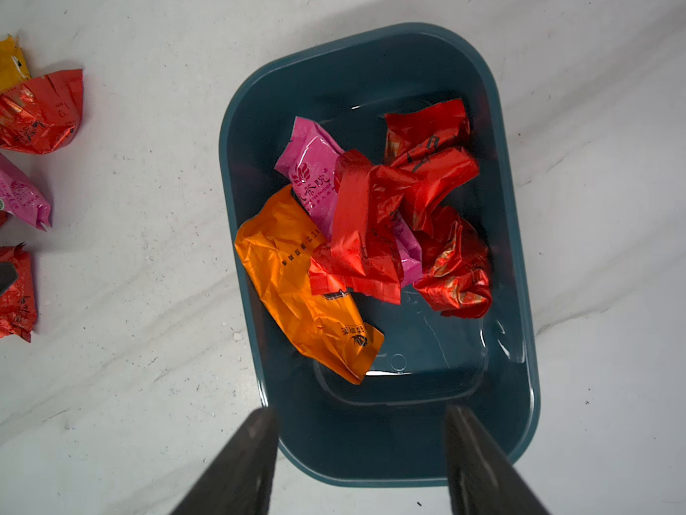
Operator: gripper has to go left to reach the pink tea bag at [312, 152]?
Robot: Yes.
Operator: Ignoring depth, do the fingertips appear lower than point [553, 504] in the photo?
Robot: No.
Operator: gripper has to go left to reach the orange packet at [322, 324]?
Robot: Yes.
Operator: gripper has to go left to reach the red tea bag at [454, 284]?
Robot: No.
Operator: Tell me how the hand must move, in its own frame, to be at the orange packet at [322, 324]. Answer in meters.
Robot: Left by 0.029 m / down by 0.061 m / forward by 0.113 m.
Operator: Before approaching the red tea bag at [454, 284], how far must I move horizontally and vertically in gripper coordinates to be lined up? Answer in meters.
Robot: Right by 0.053 m / down by 0.025 m.
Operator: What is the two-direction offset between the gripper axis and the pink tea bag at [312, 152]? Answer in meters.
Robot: Left by 0.035 m / up by 0.037 m.
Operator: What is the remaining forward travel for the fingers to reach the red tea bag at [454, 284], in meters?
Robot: About 0.103 m.
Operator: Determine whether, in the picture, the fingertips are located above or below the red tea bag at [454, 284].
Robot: Below.
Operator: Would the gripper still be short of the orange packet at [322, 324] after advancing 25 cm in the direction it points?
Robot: No.
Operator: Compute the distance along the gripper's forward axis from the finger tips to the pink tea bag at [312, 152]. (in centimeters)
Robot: About 15.3 cm.
